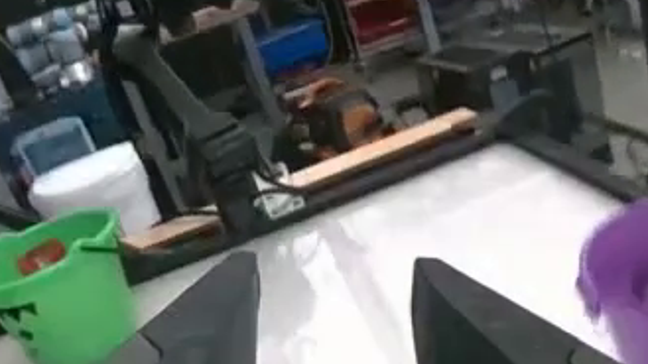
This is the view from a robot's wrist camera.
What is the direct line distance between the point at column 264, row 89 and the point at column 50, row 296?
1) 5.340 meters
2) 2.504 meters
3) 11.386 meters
2)
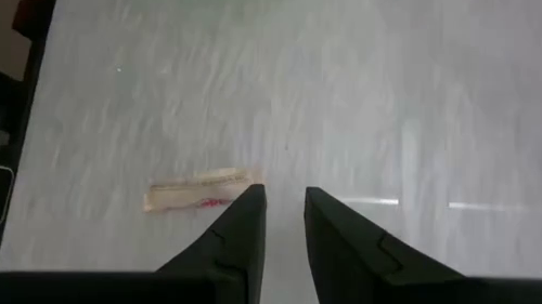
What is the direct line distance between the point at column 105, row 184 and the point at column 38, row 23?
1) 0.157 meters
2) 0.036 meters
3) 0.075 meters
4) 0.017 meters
1)
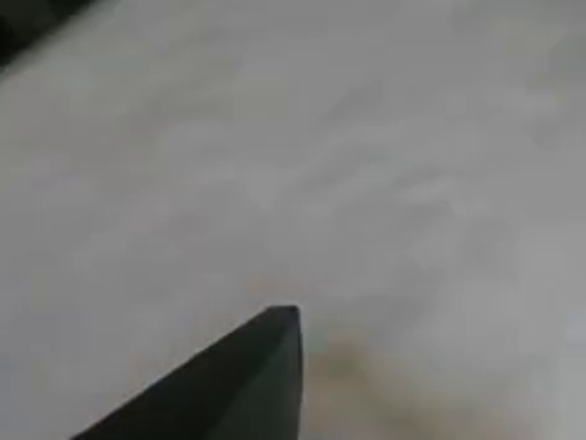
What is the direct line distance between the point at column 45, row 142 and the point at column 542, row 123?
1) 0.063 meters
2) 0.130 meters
2)
